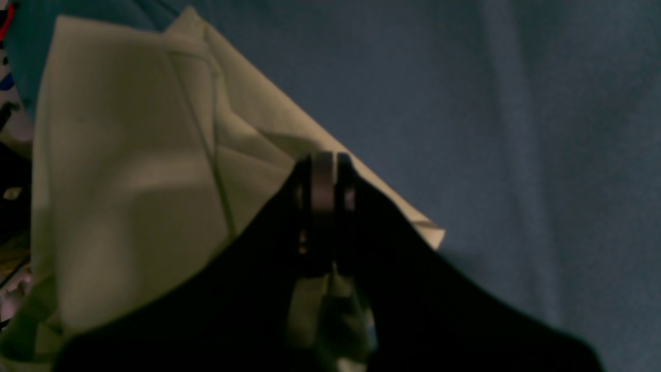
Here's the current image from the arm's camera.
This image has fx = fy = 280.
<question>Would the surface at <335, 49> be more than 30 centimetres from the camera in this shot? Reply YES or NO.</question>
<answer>NO</answer>
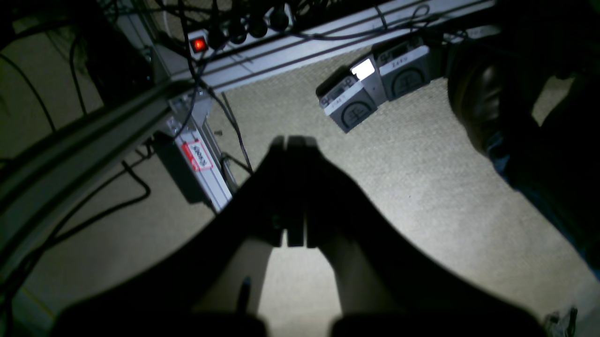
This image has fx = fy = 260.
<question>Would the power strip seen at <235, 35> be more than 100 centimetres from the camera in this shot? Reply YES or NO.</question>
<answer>NO</answer>
